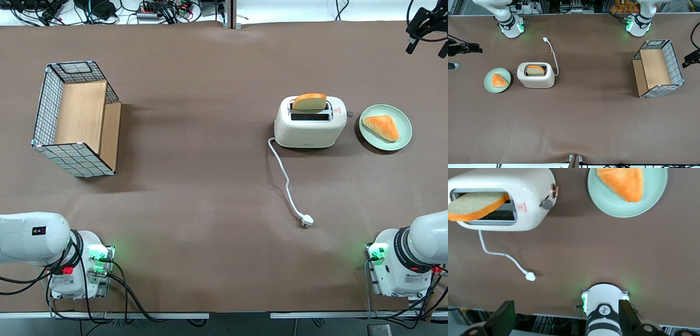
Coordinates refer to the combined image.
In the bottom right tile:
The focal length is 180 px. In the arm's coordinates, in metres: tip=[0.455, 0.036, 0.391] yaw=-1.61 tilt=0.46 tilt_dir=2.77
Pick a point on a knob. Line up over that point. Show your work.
Knob: at (547, 203)
Going straight down, the gripper lands at: (598, 181)
Offset right in the picture: about -0.099 m
Offset up in the picture: about -0.015 m
Picture right, in the arm's axes = (cos(yaw), sin(yaw)) = (cos(-1.61), sin(-1.61)) = (-0.039, -0.999)
Picture up, in the arm's axes = (-sin(yaw), cos(yaw)) = (0.999, -0.039)
Move = offset right * picture right + offset up * picture up = -0.099 * (-0.039, -0.999) + (-0.015) * (0.999, -0.039) = (-0.011, 0.099) m
Goal = tip + move = (0.455, 0.036) + (-0.011, 0.099) = (0.444, 0.135) m
Length of the move = sqrt((-0.011)^2 + 0.099^2) = 0.100 m
Lined up already (within 0.02 m)? 0.100 >= 0.02, so no
